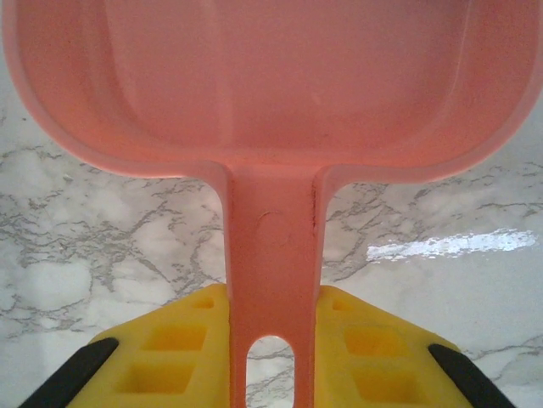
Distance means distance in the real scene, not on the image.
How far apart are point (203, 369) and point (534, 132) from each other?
0.131 meters

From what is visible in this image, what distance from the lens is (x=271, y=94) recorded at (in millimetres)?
115

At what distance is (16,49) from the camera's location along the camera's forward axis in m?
0.082

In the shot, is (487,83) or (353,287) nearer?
(487,83)

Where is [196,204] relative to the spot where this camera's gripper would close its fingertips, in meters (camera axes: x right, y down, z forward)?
(-0.031, -0.029, 0.039)

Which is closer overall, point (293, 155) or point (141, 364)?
point (141, 364)

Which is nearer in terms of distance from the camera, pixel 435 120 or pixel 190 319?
pixel 190 319

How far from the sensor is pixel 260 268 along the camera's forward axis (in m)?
0.088

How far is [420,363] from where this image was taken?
6.1 cm

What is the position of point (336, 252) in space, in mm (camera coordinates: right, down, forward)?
(26, 20, 133)

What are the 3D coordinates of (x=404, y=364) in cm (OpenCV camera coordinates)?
(2.5, 3.0, 6.1)

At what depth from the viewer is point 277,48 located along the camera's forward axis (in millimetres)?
113

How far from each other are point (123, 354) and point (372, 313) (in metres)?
0.054

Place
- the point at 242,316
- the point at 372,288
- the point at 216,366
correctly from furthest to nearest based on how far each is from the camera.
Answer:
the point at 372,288
the point at 242,316
the point at 216,366

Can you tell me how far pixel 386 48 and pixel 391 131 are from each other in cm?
2.8

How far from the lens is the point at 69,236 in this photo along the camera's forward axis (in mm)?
144

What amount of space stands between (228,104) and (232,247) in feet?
0.178

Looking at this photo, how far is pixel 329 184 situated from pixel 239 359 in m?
0.053

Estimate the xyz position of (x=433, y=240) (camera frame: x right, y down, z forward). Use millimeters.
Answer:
(63, 14, 128)

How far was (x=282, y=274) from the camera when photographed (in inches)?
3.47

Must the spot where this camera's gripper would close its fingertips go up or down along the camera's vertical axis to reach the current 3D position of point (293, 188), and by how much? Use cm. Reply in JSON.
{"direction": "up", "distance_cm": 3.3}

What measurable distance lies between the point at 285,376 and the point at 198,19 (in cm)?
14.9

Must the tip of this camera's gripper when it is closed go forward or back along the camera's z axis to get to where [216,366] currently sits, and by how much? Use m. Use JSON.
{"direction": "back", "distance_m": 0.034}

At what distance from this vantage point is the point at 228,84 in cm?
11.5

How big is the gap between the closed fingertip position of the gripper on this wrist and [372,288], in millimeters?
57

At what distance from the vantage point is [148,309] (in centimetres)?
14.8

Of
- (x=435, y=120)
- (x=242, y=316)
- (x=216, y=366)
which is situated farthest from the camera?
(x=435, y=120)
